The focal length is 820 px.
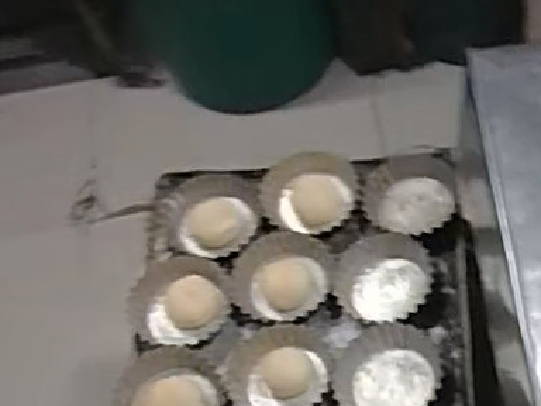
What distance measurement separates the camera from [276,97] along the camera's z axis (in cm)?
188.6

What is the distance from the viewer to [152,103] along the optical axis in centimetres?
191.0

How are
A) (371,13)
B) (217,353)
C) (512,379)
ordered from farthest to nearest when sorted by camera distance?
(371,13) > (217,353) > (512,379)

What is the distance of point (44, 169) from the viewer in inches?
75.80

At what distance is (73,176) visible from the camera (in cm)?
191.2

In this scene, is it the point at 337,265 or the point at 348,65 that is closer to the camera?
the point at 337,265

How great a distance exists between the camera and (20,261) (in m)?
1.861

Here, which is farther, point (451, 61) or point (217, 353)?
point (451, 61)

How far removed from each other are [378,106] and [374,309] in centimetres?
98.8

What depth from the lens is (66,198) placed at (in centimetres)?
190.0

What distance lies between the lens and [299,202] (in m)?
0.898

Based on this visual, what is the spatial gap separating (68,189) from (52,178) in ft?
0.133

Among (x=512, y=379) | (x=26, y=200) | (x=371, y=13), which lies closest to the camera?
(x=512, y=379)

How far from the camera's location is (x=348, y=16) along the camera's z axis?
1.695 metres

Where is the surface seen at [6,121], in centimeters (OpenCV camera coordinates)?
(-54.8, -16.7, 199.3)

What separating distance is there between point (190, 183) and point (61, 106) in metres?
1.134

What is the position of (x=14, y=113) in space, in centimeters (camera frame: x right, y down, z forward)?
(-53.0, -18.5, 199.2)

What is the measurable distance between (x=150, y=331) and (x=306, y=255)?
0.169 meters

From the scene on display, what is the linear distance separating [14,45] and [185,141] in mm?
424

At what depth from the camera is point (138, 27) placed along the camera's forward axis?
183.4 cm

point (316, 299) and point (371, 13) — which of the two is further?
point (371, 13)

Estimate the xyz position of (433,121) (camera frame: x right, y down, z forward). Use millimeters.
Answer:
(345, -174, 1733)

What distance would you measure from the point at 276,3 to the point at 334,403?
3.669ft
